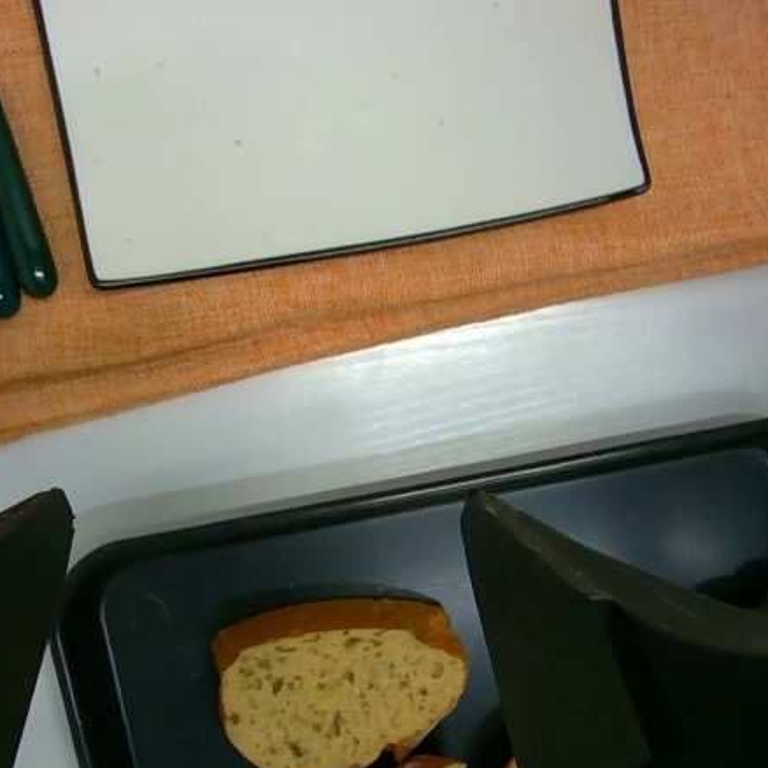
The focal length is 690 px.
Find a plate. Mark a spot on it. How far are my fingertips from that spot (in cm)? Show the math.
Where the fingertips would meet: at (264, 507), depth ≈ 14.9 cm
Plate: at (342, 123), depth ≈ 26.3 cm
Forward = object depth - fingertip depth = 26.3 - 14.9 = 11.4 cm
Right of the fingertips ≈ 2.5 cm
Down from the fingertips ≈ -13.3 cm
Total distance = sqrt(forward^2 + right^2 + down^2) = sqrt(11.4^2 + 2.5^2 + (-13.3)^2) = 17.7 cm
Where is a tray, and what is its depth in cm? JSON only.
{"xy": [141, 614], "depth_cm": 30.0}
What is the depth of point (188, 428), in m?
0.29
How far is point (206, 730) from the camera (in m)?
0.31
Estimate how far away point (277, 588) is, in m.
0.30
